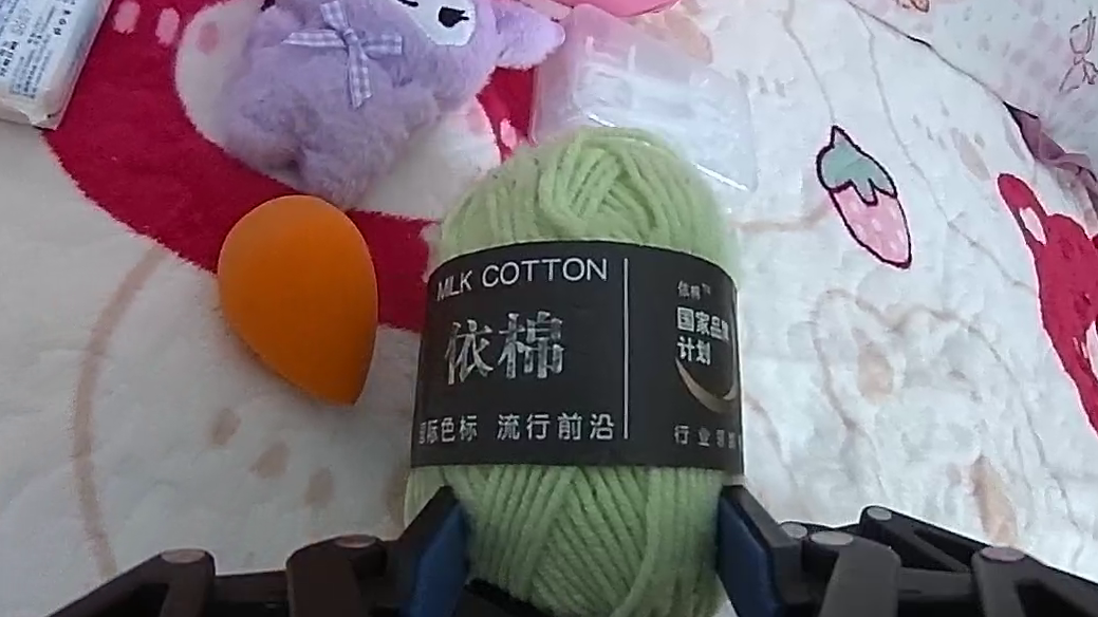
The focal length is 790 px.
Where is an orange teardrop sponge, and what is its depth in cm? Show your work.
Pixel: (301, 310)
Edge pixels: (297, 194), (297, 391)
Apparent span = 391 - 194 = 197 px
Real span ≈ 4.9 cm
Depth = focal length * real span / apparent span = 790 * 4.9 / 197 = 19.6 cm
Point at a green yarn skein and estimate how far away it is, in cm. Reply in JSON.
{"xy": [579, 347], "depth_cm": 13.1}
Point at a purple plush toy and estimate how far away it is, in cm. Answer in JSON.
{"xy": [369, 52], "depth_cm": 21.3}
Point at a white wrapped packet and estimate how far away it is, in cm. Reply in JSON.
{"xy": [36, 7], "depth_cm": 17.0}
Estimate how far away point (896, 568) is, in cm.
9.2
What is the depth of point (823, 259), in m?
0.35
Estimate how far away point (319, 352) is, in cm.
18.5
